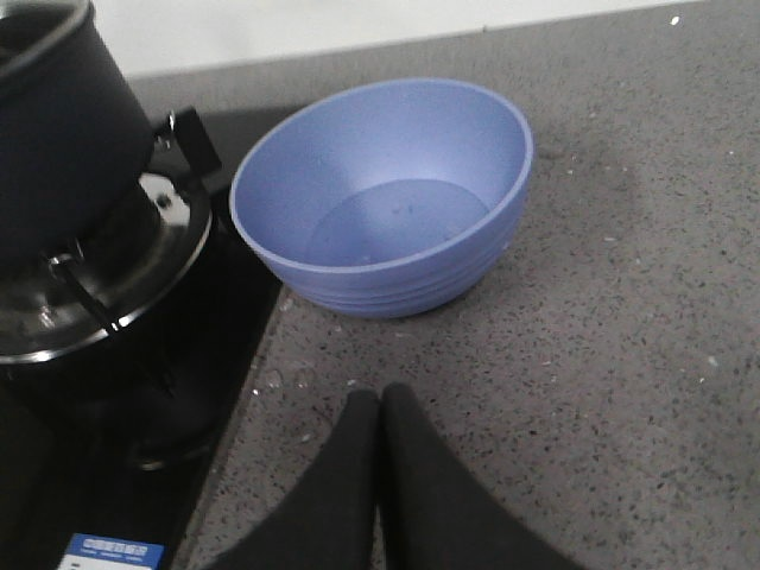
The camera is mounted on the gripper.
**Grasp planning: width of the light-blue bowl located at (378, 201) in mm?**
138 mm

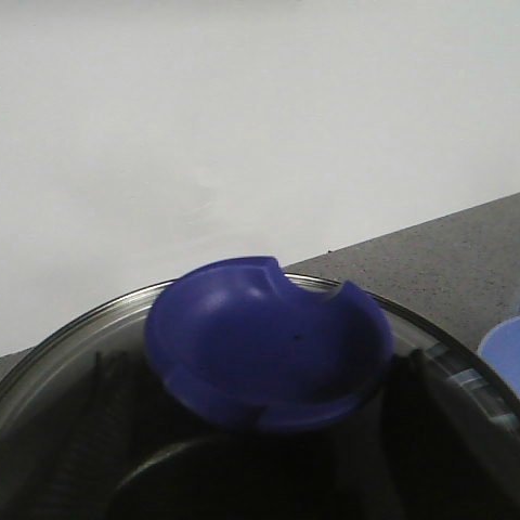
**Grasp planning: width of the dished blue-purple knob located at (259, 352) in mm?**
53 mm

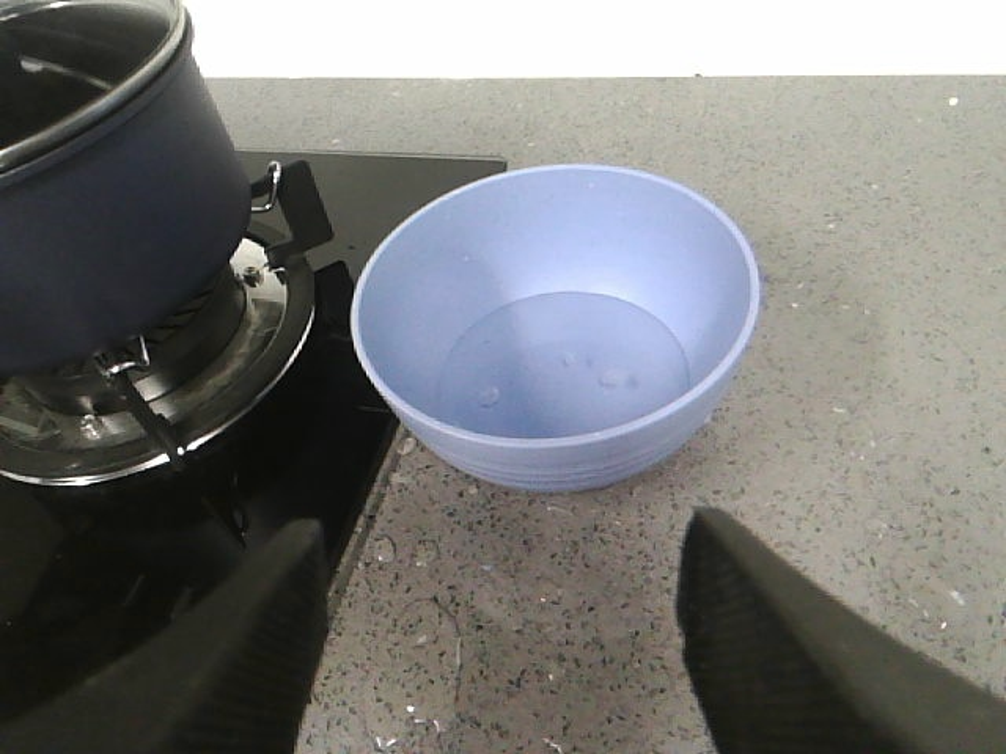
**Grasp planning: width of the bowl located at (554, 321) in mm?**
138 mm

